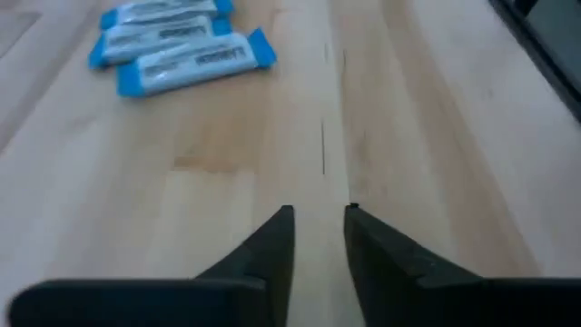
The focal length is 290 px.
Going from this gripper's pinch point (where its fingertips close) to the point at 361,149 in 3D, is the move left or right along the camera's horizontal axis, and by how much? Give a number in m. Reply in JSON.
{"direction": "right", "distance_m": 0.024}

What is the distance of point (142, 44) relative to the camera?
0.186m

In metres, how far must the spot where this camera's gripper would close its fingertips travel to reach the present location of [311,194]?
0.023

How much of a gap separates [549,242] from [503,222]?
0.018 meters

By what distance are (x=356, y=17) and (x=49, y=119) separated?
212 millimetres

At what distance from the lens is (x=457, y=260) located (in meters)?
0.114

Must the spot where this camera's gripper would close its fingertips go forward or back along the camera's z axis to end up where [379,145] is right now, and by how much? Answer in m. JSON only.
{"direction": "forward", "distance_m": 0.037}

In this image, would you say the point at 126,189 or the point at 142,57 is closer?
the point at 126,189

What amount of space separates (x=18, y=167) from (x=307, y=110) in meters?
0.142

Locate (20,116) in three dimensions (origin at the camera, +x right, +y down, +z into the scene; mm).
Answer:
(-146, -27, 156)

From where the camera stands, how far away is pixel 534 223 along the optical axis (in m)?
0.124

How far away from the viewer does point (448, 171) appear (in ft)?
0.450

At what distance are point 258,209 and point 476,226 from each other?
0.300 ft

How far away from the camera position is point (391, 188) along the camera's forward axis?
0.132 m

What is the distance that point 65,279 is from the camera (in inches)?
4.26

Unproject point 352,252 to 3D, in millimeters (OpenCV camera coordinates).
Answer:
(19, 27, 93)

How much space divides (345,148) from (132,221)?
102mm

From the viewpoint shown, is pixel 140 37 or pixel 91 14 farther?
pixel 91 14

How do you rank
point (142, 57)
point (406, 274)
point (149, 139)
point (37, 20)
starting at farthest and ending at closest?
1. point (37, 20)
2. point (142, 57)
3. point (149, 139)
4. point (406, 274)

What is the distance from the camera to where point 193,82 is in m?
0.176

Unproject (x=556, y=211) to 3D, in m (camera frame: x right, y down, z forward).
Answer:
(0.115, 0.020, 0.128)

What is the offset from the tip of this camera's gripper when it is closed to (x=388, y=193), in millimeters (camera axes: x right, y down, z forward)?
(32, -7, 21)

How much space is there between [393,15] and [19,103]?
0.251m

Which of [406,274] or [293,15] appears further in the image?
[293,15]

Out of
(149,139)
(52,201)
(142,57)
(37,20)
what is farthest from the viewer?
(37,20)

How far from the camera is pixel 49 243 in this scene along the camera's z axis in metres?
0.115

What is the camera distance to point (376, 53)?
0.195 metres
